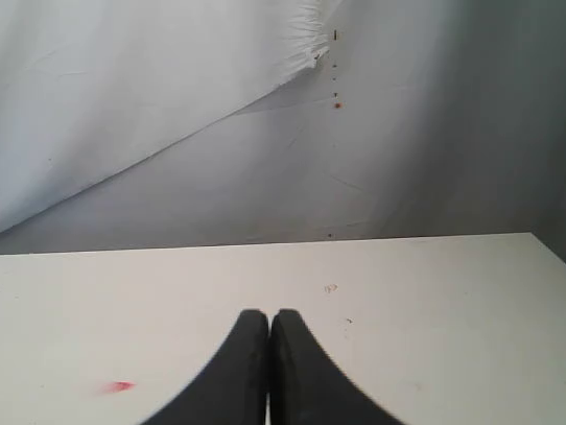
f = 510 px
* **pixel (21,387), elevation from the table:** 0.000 m
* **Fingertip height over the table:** 0.228 m
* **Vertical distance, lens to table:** 0.308 m
